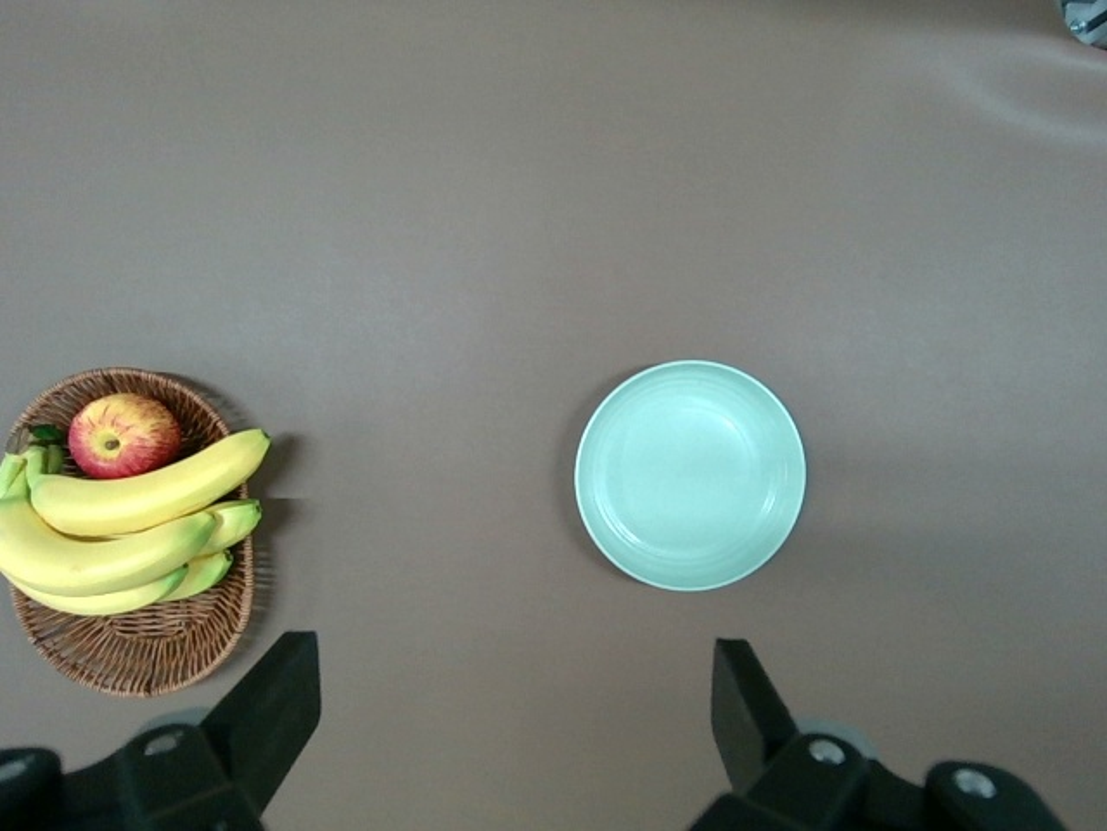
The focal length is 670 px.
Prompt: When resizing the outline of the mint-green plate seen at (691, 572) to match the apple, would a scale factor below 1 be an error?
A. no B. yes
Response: A.

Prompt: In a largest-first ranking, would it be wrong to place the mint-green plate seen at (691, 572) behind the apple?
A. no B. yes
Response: B.

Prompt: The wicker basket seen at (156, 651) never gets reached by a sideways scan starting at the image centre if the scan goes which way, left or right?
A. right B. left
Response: A.

